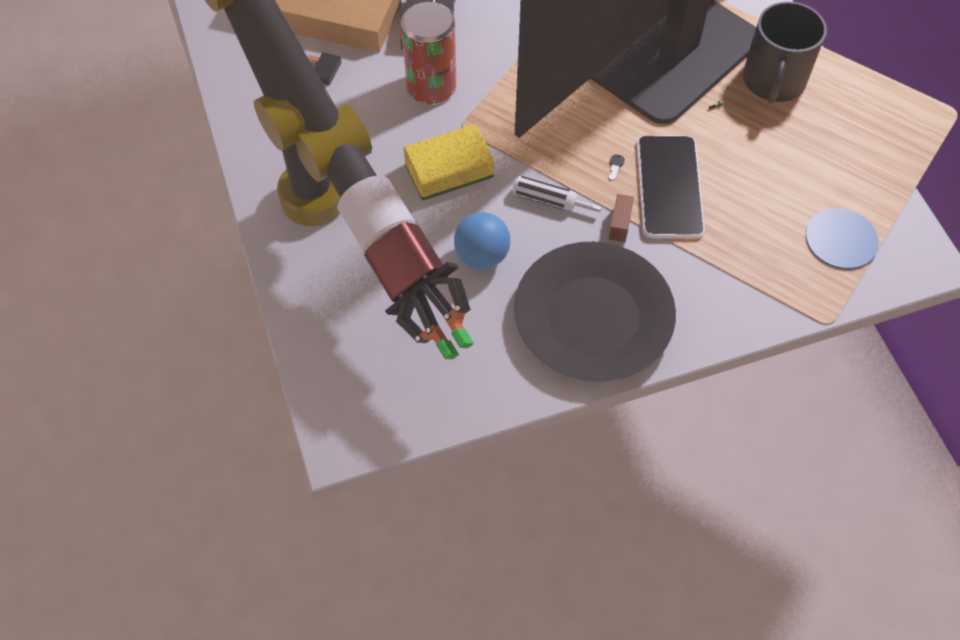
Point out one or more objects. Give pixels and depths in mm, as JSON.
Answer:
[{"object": "screwdriver", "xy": [549, 194], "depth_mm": 1341}, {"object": "plate", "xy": [595, 311], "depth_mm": 1282}]

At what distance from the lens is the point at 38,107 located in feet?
8.04

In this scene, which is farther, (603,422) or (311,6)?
(603,422)

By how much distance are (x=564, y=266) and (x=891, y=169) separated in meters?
0.44

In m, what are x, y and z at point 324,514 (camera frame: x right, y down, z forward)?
(-0.279, 0.349, 1.988)

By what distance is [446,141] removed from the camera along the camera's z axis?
1.36 meters

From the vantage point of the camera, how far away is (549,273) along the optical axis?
4.256 feet

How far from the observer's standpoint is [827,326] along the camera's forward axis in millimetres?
1277

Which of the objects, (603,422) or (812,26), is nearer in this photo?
(812,26)

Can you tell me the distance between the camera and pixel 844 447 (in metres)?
2.05

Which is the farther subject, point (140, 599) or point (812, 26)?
point (140, 599)

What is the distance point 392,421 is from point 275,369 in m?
0.96

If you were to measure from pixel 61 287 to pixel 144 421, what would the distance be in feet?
1.18

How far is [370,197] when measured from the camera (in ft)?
3.86

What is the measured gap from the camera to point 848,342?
2.16m

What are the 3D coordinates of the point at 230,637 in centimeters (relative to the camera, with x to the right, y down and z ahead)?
(-42.3, 53.8, 188.0)

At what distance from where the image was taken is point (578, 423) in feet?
6.82

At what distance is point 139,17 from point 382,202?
1.67 meters
